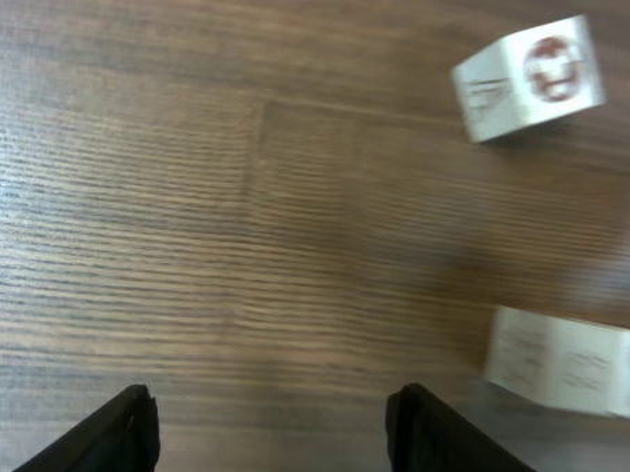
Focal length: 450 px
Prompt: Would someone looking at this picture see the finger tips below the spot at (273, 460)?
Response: no

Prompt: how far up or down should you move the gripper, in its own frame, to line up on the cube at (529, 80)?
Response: up 2.3 in

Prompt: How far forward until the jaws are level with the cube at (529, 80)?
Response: about 3.3 in

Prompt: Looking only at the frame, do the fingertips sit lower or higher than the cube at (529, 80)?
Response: lower

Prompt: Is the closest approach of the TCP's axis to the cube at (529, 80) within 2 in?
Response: no

